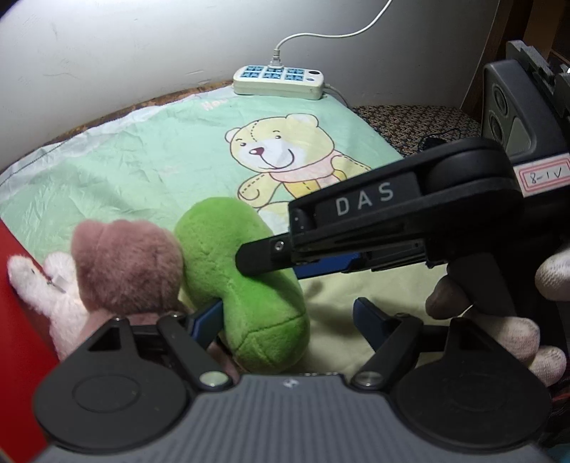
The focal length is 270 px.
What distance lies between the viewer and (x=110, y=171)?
29.4cm

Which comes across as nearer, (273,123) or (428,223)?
(428,223)

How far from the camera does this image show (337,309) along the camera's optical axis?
0.219 meters

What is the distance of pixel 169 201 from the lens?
0.272 metres

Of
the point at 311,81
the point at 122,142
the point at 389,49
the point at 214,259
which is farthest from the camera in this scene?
the point at 389,49

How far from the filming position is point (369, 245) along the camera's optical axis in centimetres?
10.2

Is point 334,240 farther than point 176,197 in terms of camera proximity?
No

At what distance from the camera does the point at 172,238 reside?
147 mm

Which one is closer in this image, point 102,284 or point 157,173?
point 102,284

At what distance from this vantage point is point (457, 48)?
2.279 ft

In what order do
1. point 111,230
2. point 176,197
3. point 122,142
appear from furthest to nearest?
point 122,142 → point 176,197 → point 111,230

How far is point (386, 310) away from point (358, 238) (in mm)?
154

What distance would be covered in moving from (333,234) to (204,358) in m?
0.058

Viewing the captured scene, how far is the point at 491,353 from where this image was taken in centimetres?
6.0

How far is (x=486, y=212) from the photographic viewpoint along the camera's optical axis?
0.074 m

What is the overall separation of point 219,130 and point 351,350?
1.126ft

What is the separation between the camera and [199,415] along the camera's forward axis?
0.149 ft

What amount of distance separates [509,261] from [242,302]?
133 millimetres

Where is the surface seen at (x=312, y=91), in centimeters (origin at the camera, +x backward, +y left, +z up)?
(-43.5, -3.5, 26.8)

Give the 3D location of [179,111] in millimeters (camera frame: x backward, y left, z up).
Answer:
(-376, 191, 209)

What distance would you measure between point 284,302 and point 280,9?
604 mm

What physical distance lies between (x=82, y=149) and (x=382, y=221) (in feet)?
1.548

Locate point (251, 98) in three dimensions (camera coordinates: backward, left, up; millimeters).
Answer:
(-426, 76, 248)
